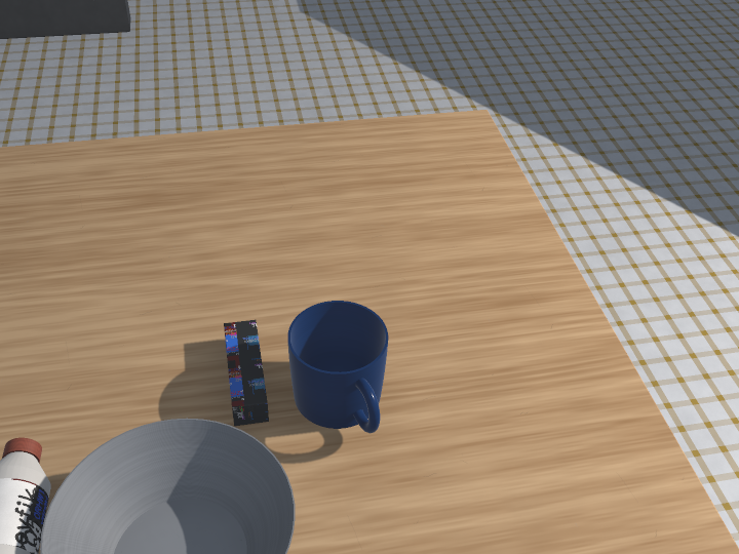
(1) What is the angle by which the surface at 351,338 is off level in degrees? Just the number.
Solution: 87
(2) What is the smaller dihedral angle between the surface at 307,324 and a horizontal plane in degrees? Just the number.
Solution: 89
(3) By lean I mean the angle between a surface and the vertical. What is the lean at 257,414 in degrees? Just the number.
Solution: 0
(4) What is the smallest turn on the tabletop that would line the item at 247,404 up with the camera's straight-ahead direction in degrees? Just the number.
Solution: 13
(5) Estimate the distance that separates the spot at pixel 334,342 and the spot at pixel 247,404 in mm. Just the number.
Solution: 110
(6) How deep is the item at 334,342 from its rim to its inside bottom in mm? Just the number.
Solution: 75
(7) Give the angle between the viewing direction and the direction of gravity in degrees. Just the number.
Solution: 47
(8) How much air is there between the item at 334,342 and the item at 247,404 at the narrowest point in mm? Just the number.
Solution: 25
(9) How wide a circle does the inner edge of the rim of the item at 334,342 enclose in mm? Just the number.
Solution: 86
